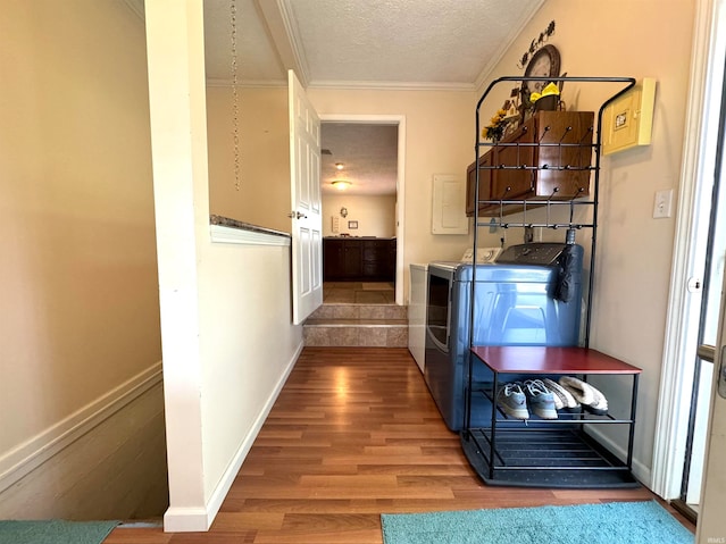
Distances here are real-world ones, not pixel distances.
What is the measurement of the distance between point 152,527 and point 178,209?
3.76 feet

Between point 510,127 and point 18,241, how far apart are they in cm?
275

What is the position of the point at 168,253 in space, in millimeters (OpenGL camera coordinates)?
(-642, 60, -1003)

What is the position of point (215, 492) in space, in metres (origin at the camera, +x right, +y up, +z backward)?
(-0.56, -0.83, -1.15)

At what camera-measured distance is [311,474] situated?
1.35 m

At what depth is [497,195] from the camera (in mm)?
2084

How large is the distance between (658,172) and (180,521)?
227cm

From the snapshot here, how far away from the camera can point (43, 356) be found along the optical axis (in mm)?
1454

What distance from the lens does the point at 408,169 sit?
324 cm

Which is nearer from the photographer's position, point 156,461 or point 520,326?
point 520,326

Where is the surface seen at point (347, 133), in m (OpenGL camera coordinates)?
(-0.22, 1.92, -4.22)

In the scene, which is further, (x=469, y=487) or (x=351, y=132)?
(x=351, y=132)

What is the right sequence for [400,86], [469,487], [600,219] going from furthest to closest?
1. [400,86]
2. [600,219]
3. [469,487]

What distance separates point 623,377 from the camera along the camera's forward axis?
140 centimetres

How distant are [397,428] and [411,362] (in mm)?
991

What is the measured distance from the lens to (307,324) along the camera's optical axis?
3.08 m

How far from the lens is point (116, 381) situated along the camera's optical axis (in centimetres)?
192

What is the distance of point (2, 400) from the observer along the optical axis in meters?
1.27

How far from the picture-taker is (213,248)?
3.81 ft

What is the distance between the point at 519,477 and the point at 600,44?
7.00 feet

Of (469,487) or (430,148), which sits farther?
(430,148)

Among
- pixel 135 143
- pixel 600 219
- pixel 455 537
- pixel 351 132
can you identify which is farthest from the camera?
pixel 351 132

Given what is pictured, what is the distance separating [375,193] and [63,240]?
6.81m
